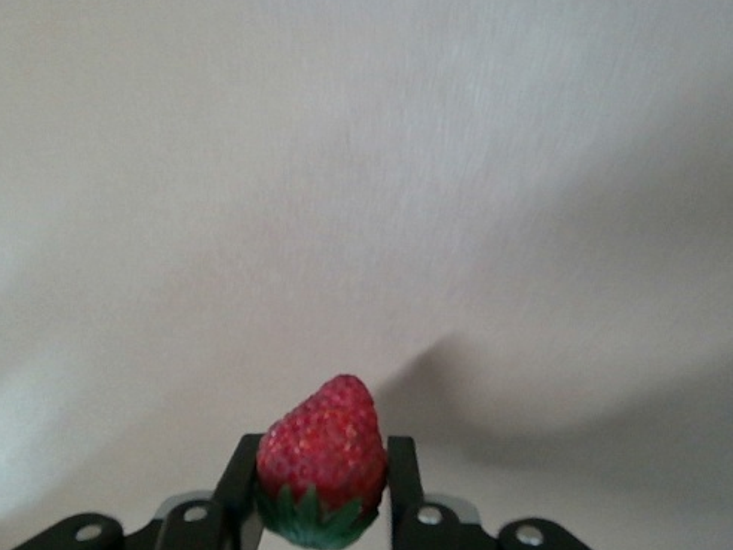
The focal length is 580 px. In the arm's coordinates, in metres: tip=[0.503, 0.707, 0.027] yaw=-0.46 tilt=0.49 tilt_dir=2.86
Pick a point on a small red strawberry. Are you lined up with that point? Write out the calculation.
Small red strawberry: pixel (322, 455)
Where the gripper would land: (329, 470)
Offset right in the picture: about 0.012 m
Offset up in the picture: about 0.021 m
Picture right, in the arm's axes = (cos(yaw), sin(yaw)) = (cos(-0.46), sin(-0.46)) = (0.896, -0.444)
Picture up, in the arm's axes = (-sin(yaw), cos(yaw)) = (0.444, 0.896)
Move = offset right * picture right + offset up * picture up = 0.012 * (0.896, -0.444) + 0.021 * (0.444, 0.896) = (0.020, 0.013) m
New position = tip + move = (0.503, 0.707) + (0.020, 0.013) = (0.523, 0.720) m
Distance to move = sqrt(0.020^2 + 0.013^2) = 0.024 m
Lined up (within 0.02 m)? 0.024 >= 0.02, so no
